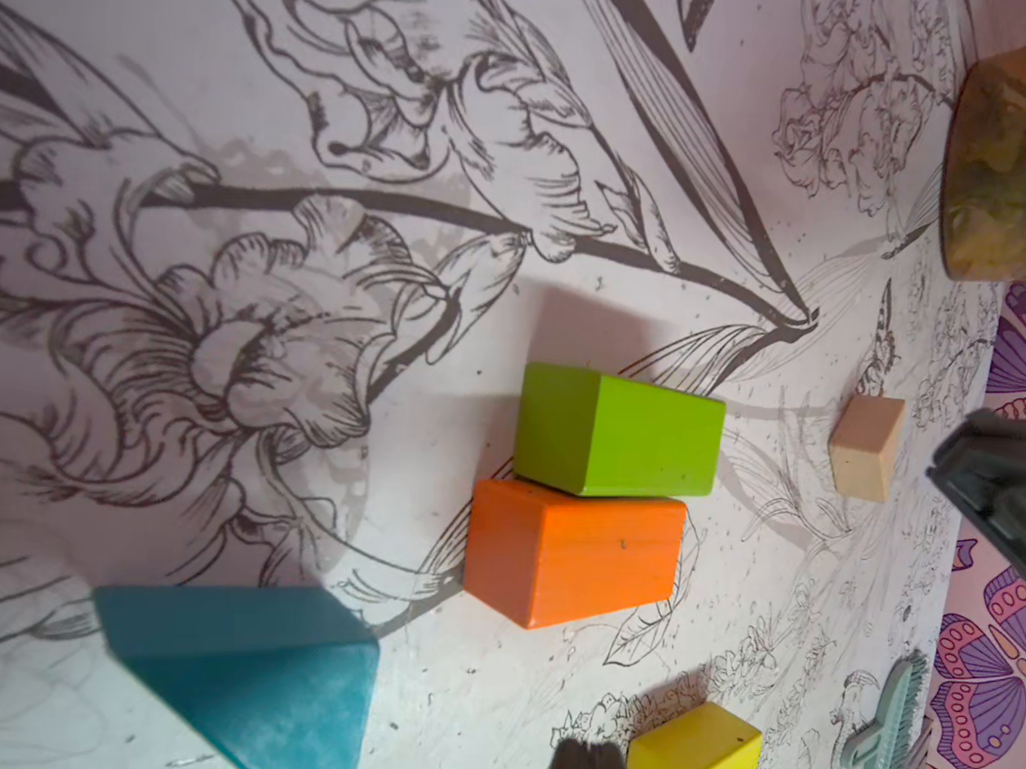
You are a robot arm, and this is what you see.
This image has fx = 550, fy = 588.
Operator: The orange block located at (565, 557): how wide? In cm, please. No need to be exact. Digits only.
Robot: 3
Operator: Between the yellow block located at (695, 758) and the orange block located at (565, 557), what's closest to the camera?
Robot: orange block
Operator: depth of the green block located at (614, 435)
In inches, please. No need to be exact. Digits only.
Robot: 6
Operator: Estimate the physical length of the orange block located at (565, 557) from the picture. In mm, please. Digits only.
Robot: 63
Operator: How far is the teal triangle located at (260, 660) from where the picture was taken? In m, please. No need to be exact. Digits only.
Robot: 0.09
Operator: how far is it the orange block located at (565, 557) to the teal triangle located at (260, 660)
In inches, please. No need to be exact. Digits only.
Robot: 3
